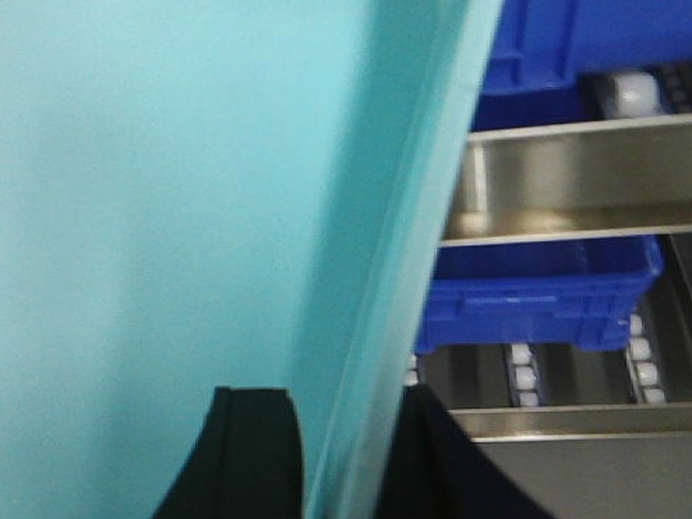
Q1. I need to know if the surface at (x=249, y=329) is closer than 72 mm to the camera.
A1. No

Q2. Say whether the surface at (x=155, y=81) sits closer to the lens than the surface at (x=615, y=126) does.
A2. Yes

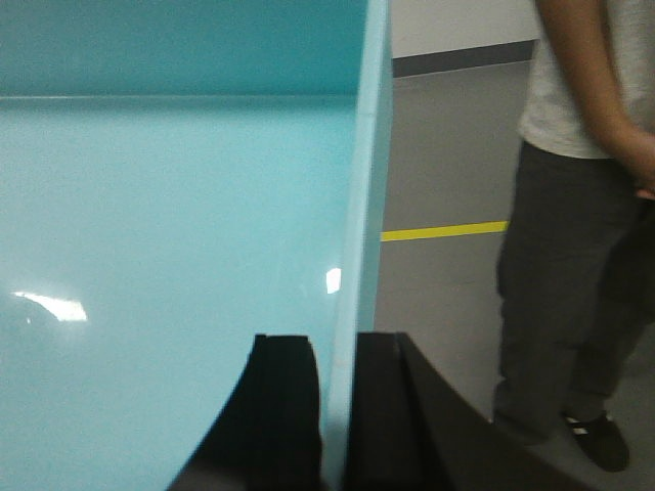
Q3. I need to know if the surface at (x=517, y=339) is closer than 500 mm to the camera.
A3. No

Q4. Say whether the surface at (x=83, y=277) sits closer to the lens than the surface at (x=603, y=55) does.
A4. Yes

